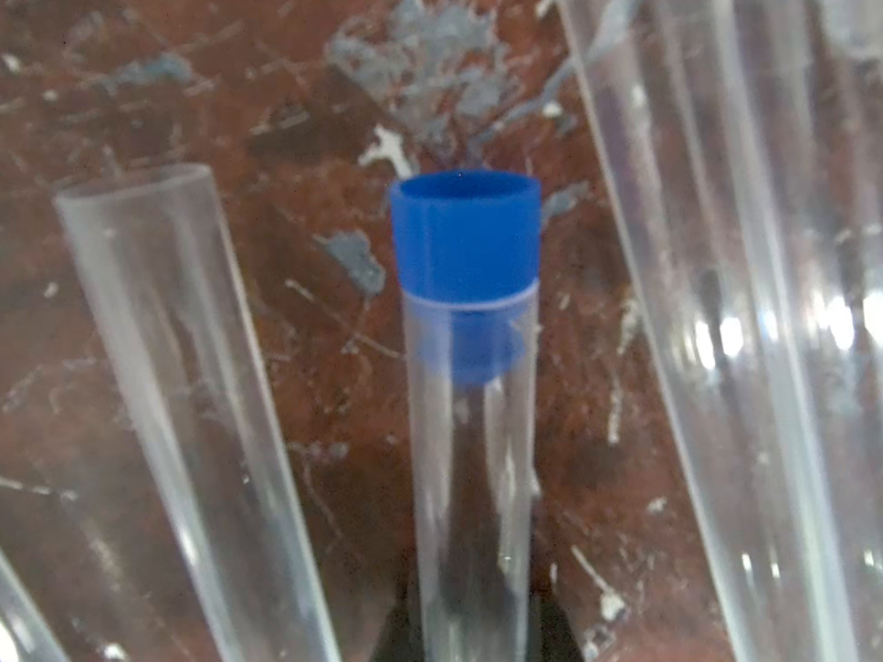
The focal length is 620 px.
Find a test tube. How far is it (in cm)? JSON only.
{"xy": [216, 373], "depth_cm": 8.0}
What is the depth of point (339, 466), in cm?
8.6
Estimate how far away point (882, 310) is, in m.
0.075
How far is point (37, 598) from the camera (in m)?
0.096
